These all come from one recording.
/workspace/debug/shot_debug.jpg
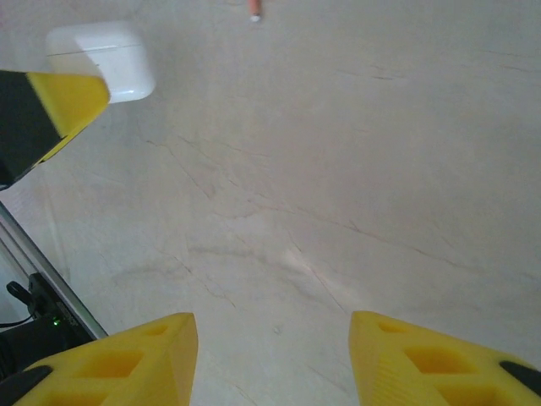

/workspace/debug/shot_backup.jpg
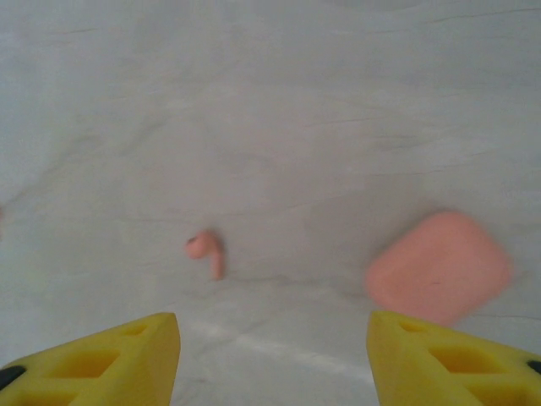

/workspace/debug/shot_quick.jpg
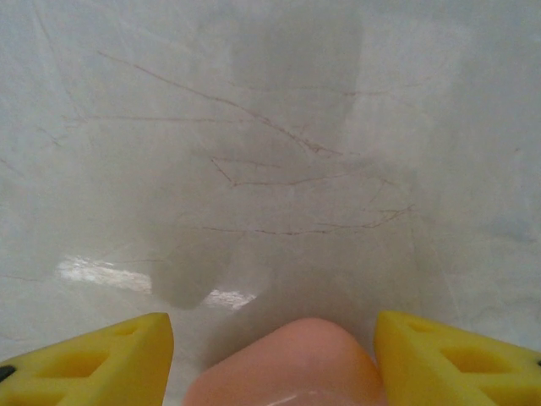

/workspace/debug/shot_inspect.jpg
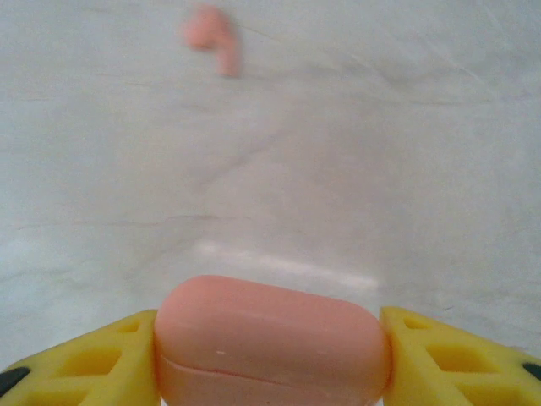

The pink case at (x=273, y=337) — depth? About 6.7 centimeters from the camera.
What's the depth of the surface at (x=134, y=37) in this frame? About 17.2 centimeters.
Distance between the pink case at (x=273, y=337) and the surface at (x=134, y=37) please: That's roughly 17.0 centimeters.
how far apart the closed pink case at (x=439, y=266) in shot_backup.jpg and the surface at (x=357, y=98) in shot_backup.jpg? It's about 9.1 centimeters.
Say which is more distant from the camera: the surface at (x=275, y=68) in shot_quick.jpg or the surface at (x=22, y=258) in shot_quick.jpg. That's the surface at (x=22, y=258) in shot_quick.jpg.
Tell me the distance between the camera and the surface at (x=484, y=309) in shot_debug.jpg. It's 15.4 centimeters away.
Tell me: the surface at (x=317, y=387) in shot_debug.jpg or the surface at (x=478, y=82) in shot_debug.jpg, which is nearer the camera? Looks like the surface at (x=478, y=82) in shot_debug.jpg.
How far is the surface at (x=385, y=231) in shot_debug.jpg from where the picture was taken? That's 17.6 centimeters.
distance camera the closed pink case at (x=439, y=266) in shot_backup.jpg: About 14.9 centimeters.
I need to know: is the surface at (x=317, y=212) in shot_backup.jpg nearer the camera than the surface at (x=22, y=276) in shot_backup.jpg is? yep
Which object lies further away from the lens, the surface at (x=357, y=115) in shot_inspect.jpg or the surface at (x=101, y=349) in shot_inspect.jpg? Probably the surface at (x=357, y=115) in shot_inspect.jpg.
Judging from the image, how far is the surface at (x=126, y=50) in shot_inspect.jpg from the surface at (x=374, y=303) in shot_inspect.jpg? Somewhere around 19.2 centimeters.
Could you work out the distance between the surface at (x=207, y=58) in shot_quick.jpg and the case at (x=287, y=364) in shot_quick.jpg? Looks like 7.6 centimeters.
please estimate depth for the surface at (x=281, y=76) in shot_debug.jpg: Roughly 19.9 centimeters from the viewpoint.
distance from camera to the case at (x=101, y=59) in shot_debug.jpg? Around 18.8 centimeters.
